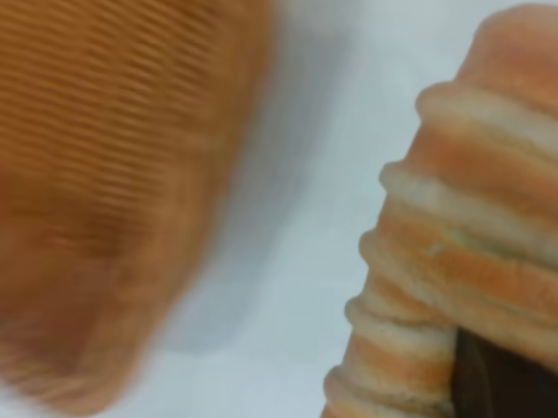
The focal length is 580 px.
> Let me know the depth of the spot at pixel (347, 159). (in m) Number only.
0.256
> Report the depth value at the spot at pixel (242, 256). (in m) Number only.
0.274
> how far away is the spot at pixel (309, 361) from the spot at pixel (242, 256)
(in m) Number only.
0.057
> depth from camera for the spot at pixel (341, 83)
(in m) Number only.
0.255
> Where along the depth axis is the spot at pixel (309, 361), counting from the camera? (in m) Number only.
0.262
